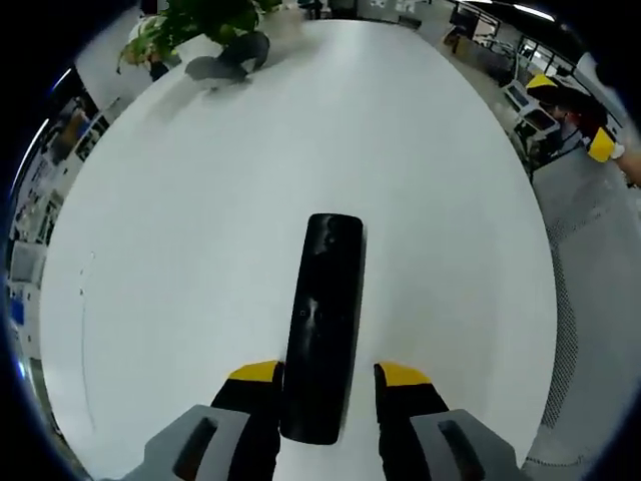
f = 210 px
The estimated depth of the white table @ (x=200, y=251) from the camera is 14.6 cm.
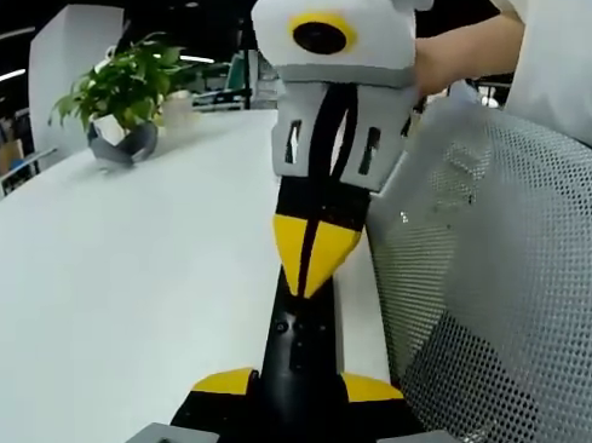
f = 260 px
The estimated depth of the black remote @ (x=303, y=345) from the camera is 11.3 cm.
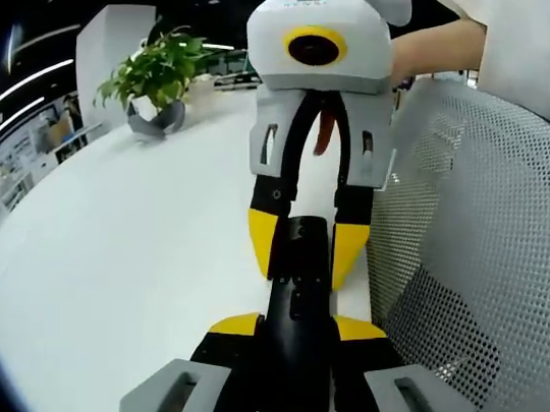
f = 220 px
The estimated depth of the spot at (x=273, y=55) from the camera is 8.3 cm.
